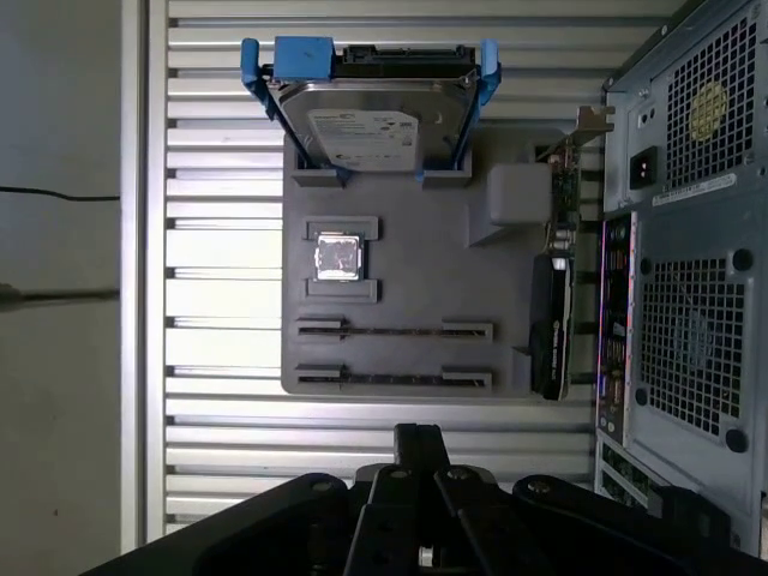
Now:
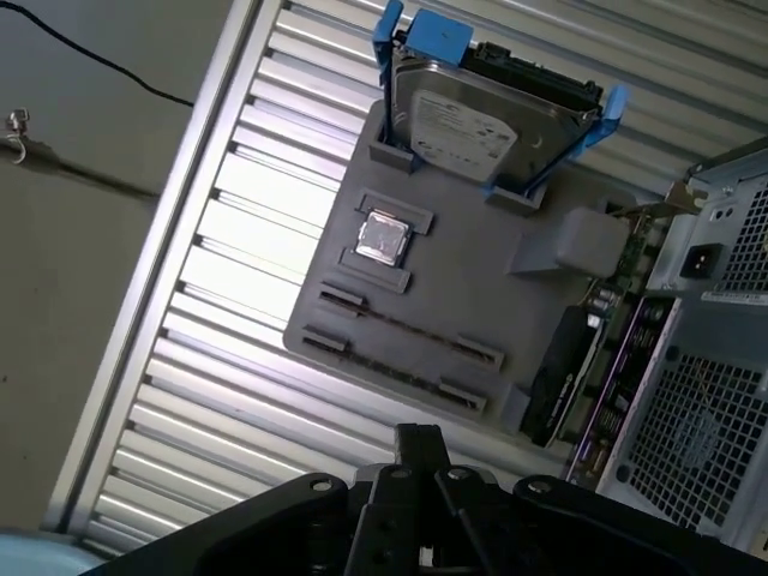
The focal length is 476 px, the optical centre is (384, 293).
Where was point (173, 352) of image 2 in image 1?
[185, 435]
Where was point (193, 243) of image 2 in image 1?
[166, 325]
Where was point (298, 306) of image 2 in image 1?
[284, 349]
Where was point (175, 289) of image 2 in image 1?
[166, 375]
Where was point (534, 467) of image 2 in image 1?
[559, 419]
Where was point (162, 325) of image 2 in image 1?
[166, 413]
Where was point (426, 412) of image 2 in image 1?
[438, 404]
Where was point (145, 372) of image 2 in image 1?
[166, 463]
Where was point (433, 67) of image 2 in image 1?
[310, 87]
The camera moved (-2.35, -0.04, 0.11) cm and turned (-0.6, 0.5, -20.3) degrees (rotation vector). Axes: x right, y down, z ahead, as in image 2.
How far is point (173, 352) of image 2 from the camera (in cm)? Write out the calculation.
In image 1: (185, 435)
Lens distortion: small
Corrected for the turn = (185, 435) rotated by (0.6, -0.5, 20.3) degrees = (144, 352)
Shift in x = 144 − 173 = -29 px
Pixels from centre = 144 − 384 = -240 px
Depth = (focal length × move right − pixels from centre × move ahead) ÷ shift = (476 × (-2.35) − (-240) × 0.11) ÷ (-29) = (-1118.6 − (-26.4)) ÷ (-29) = -1092.2 ÷ (-29) = 37.7 cm
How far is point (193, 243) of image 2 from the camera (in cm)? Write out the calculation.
In image 1: (166, 325)
Lens distortion: small
Corrected for the turn = (166, 325) rotated by (0.6, -0.5, 20.3) degrees = (164, 242)
Shift in x = 164 − 193 = -29 px
Pixels from centre = 164 − 384 = -220 px
Depth = (focal length × move right − pixels from centre × move ahead) ÷ shift = (476 × (-2.35) − (-220) × 0.11) ÷ (-29) = (-1118.6 − (-24.2)) ÷ (-29) = -1094.4 ÷ (-29) = 37.7 cm
